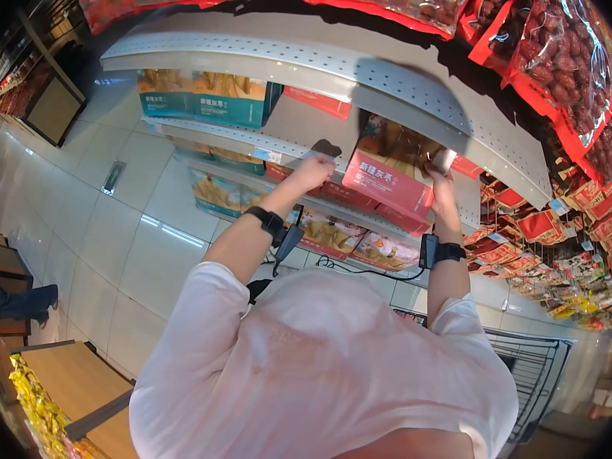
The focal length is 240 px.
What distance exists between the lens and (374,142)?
499 millimetres

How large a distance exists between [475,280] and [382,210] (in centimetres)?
162.9

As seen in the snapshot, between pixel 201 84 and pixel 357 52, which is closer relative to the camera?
pixel 357 52

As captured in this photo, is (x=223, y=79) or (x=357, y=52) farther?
(x=223, y=79)

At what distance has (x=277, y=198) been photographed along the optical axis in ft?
1.319

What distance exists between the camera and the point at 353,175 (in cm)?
53.1

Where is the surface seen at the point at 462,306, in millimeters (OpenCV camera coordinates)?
(287, 143, 346)

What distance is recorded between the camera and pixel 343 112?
2.105ft

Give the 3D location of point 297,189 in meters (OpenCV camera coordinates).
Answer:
(-0.015, -0.074, 0.428)

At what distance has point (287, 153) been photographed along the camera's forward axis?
616 millimetres

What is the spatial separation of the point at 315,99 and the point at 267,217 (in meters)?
0.469

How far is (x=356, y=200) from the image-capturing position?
2.917 feet

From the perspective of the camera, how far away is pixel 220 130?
60.9cm

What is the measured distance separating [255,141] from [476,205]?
2.372 feet

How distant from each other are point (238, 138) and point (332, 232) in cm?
68.1

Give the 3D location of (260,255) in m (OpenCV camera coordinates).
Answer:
(-0.075, 0.043, 0.388)

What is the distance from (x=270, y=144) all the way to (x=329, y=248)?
0.786 metres

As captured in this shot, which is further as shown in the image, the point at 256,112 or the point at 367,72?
the point at 256,112

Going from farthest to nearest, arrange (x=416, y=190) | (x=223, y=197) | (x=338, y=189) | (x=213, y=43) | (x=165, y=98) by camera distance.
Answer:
(x=223, y=197), (x=338, y=189), (x=165, y=98), (x=416, y=190), (x=213, y=43)

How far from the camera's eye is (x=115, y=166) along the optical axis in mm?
1630

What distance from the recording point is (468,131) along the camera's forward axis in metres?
0.315

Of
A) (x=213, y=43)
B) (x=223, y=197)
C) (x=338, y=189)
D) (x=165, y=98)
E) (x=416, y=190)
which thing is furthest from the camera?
(x=223, y=197)

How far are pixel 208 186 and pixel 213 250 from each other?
95.4cm
